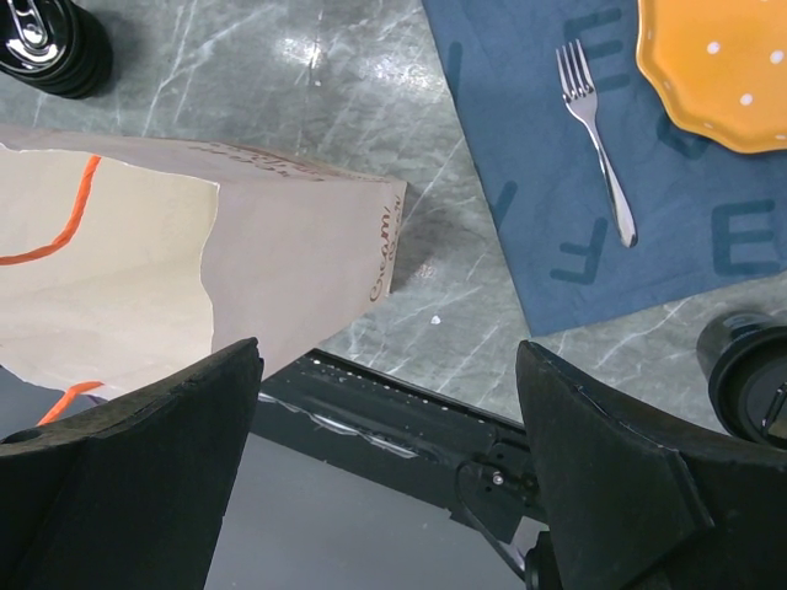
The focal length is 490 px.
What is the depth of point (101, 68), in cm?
47.7
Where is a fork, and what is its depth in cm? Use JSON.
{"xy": [581, 97], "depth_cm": 37.8}
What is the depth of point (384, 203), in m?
0.383
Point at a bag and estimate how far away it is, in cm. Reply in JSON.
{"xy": [288, 271], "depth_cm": 26.5}
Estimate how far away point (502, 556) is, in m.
0.472
